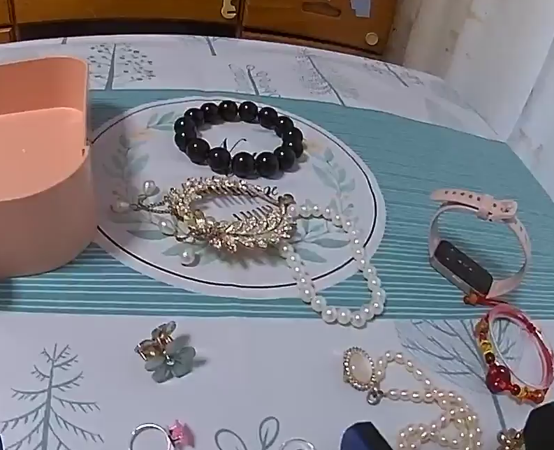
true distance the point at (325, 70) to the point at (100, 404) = 16 inches
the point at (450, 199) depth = 9 inches
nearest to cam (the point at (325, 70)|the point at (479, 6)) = The point at (325, 70)
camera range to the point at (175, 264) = 8 inches
